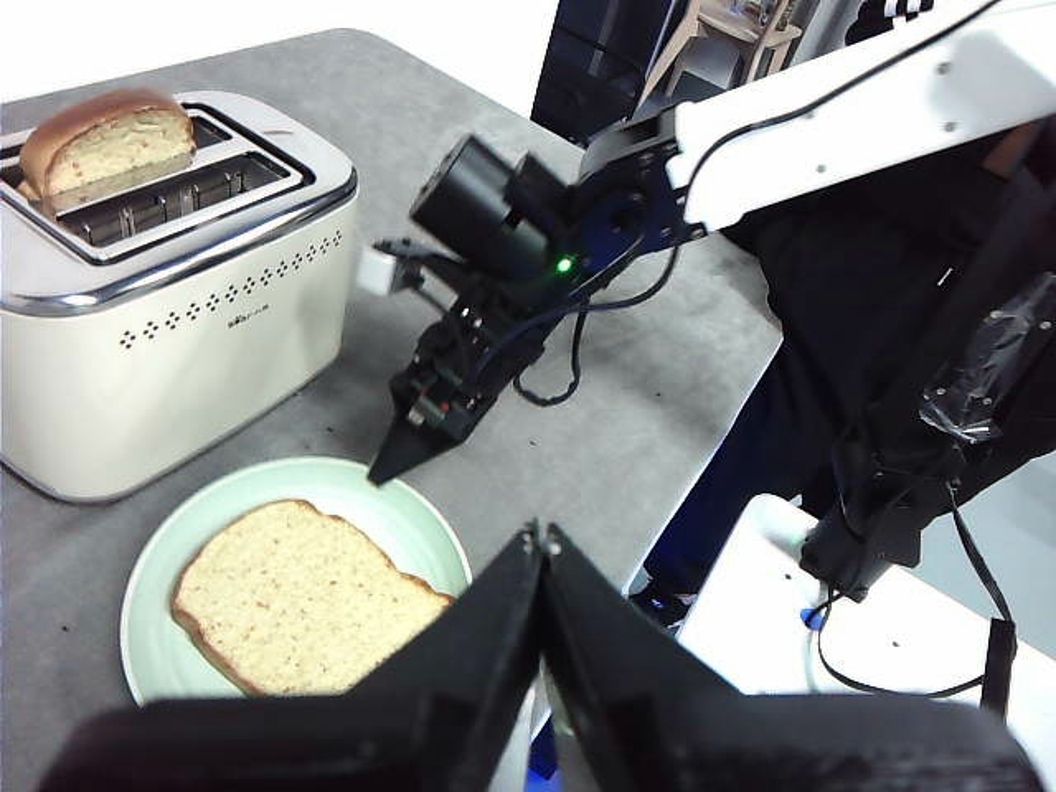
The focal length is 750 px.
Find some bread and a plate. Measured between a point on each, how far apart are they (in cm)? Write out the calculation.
Bread: at (291, 601), depth ~ 45.8 cm
Plate: at (162, 664), depth ~ 42.4 cm
Offset in the image plane ~ 6.6 cm
Depth offset = 45.8 - 42.4 = 3.4 cm
Total distance = sqrt(offset in the image plane**2 + depth offset**2) = sqrt(6.6**2 + 3.4**2) = 7.4 cm
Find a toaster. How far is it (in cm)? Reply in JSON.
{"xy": [174, 304], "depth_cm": 41.4}
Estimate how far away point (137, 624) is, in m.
0.429
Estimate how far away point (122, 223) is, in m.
0.415
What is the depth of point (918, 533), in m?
0.534
